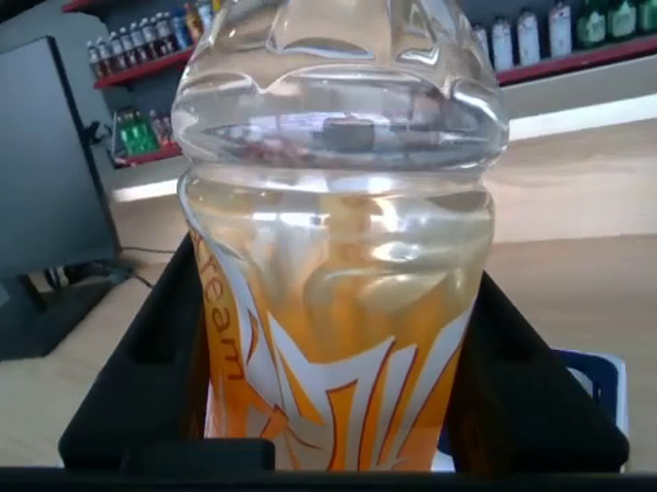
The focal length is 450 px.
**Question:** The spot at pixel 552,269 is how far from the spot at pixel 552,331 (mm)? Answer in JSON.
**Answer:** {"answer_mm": 101}

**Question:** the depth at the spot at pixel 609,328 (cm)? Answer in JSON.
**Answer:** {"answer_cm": 40}

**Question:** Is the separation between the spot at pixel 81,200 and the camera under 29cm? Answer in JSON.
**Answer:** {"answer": false}

